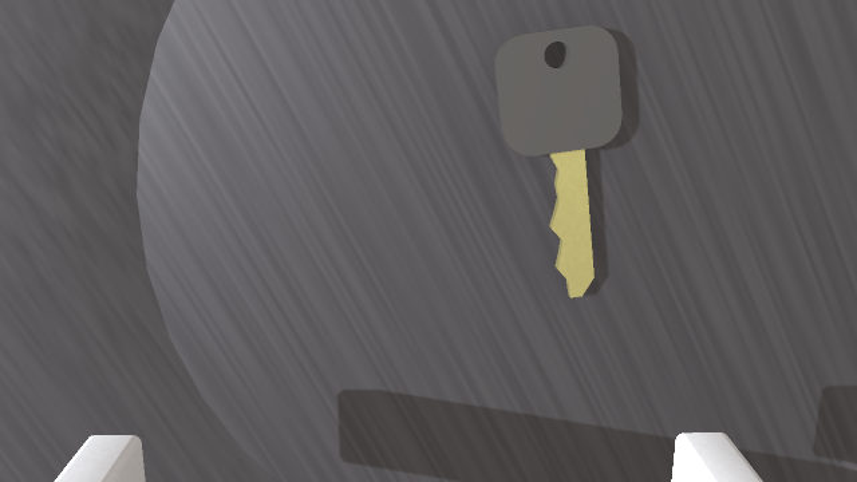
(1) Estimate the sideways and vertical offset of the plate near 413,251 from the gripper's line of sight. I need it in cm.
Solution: right: 0.1 centimetres and up: 2.6 centimetres
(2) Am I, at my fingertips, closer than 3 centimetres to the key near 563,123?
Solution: no
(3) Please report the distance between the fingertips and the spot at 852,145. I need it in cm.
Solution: roughly 8.8 centimetres
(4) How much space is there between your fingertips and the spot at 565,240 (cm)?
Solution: roughly 4.5 centimetres
